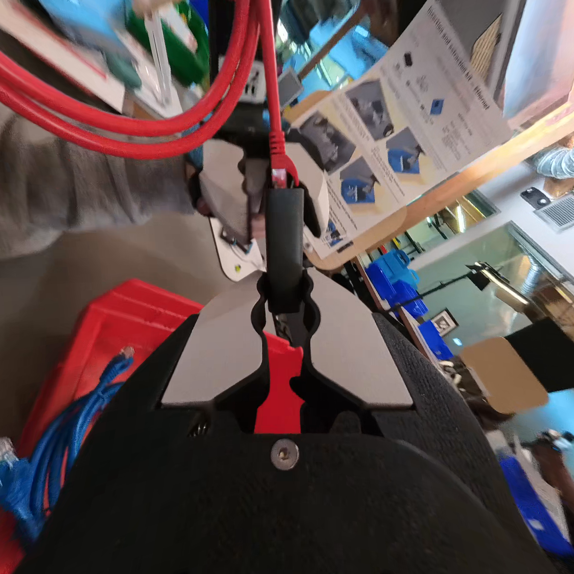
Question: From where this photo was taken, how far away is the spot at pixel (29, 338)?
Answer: 22.9 centimetres

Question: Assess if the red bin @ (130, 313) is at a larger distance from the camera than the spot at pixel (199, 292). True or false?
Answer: false

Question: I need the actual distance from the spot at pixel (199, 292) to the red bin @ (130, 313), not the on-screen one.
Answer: 17.5 centimetres

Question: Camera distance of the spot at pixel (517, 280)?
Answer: 338.0 centimetres

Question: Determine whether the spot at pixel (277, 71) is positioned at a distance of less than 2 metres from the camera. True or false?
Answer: false

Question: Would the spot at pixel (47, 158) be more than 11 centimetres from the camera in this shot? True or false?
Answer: true

